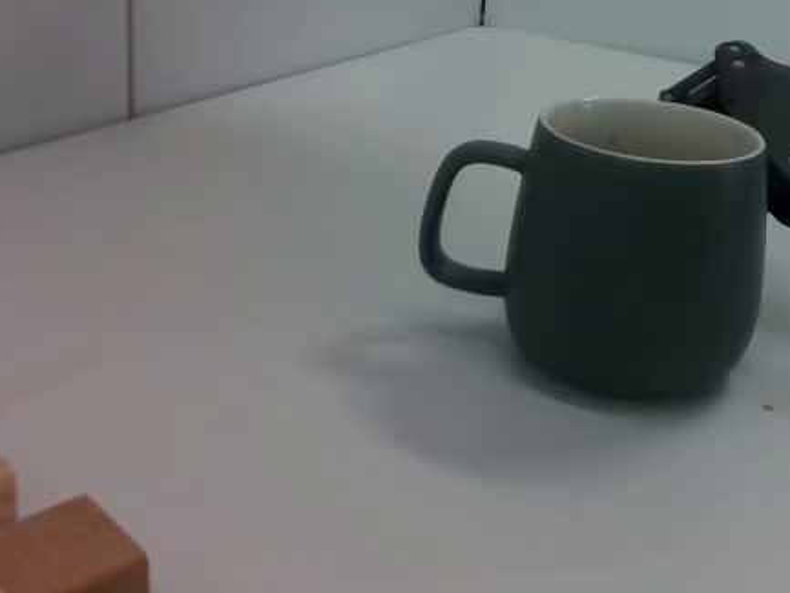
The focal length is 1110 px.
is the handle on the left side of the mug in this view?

yes, it's on the left

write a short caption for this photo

a dark mug on a plain white surface.

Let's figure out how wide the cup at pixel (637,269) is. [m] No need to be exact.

0.12 m.

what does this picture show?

a dark grey-green mug with a pale inside sits on a white surface, with a dark mechanical-looking part behind it and brown blocky shapes in the bottom left corner.

